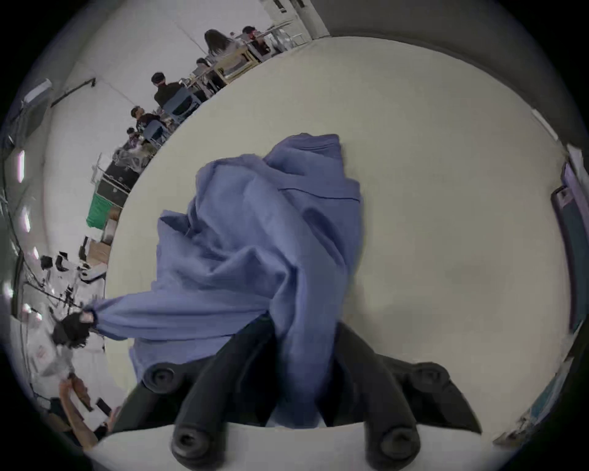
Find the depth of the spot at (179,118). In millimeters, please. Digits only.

1900

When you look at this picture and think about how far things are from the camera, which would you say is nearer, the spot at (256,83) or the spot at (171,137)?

spot at (256,83)

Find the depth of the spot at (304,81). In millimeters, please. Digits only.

330

